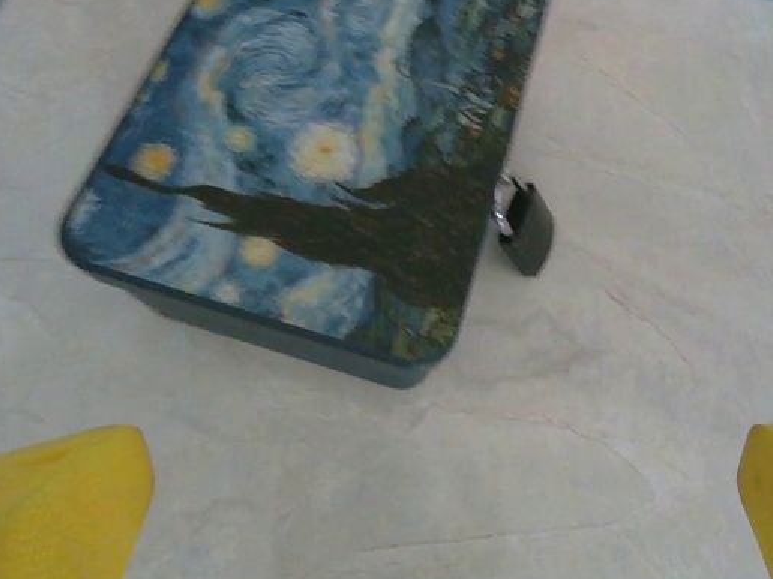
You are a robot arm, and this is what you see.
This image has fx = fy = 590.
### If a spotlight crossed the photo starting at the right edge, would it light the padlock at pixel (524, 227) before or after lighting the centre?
Before

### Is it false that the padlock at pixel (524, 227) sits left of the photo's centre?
Yes

